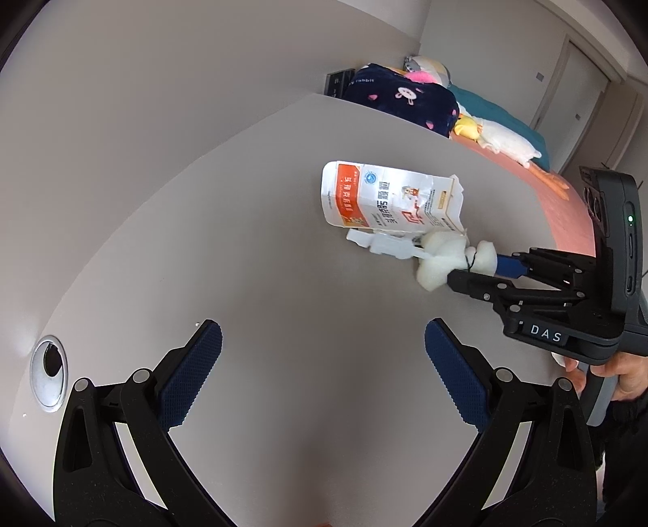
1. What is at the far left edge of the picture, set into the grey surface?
A round metallic-rimmed cable hole
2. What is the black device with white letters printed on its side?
It is a hand-held gripper marked "DAS".
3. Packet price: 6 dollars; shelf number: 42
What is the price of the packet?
The packet costs 6 dollars.
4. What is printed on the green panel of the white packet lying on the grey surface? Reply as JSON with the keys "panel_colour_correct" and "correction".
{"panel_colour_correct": false, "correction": "The packet's coloured panel is orange, not green."}
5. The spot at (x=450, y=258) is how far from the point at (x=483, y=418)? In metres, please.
About 0.14 m.
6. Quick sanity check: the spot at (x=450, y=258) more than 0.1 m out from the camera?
Yep.
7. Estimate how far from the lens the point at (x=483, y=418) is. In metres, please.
About 0.05 m.
